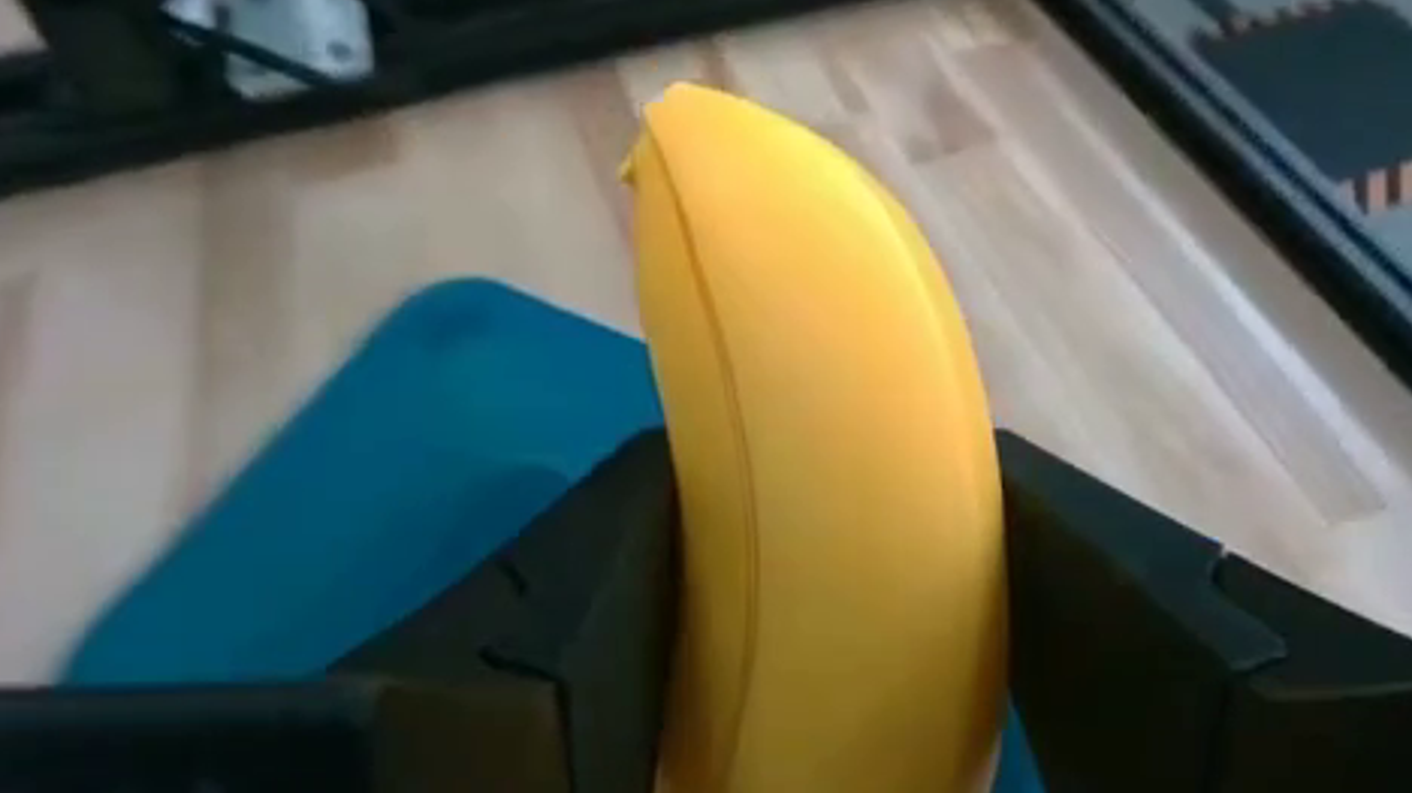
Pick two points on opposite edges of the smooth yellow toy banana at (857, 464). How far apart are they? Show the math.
Real span ≈ 2.8 cm
Edges: (678, 471), (995, 460)
Span in pixels = √((995 - 678)² + (471 - 460)²) = 317 px
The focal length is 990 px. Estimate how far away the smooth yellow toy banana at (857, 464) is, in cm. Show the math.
Distance = focal length × real span / span in pixels = 990 × 2.8 / 317 = 8.7 cm
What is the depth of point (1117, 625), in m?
0.078
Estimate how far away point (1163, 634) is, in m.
0.071
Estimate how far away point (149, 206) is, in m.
0.366
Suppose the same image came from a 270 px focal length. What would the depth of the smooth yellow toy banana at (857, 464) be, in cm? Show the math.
Distance = focal length × real span / span in pixels = 270 × 2.8 / 317 = 2.4 cm
